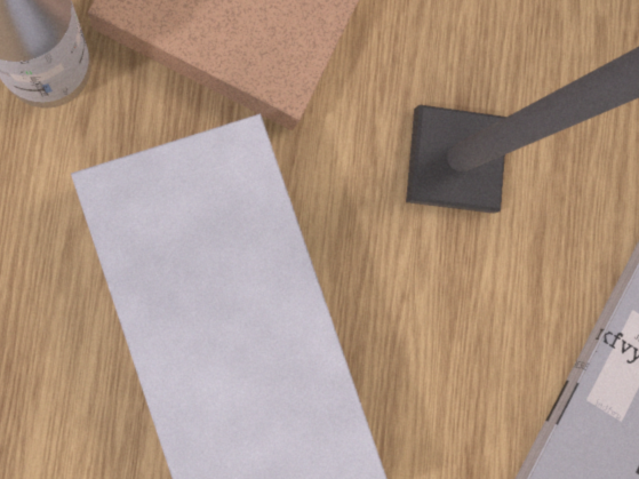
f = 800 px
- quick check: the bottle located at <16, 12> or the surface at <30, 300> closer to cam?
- the bottle located at <16, 12>
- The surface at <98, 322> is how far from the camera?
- about 45.9 centimetres
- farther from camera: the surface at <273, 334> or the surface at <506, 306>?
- the surface at <506, 306>
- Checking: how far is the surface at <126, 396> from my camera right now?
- about 45.9 centimetres
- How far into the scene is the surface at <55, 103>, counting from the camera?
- about 45.5 centimetres
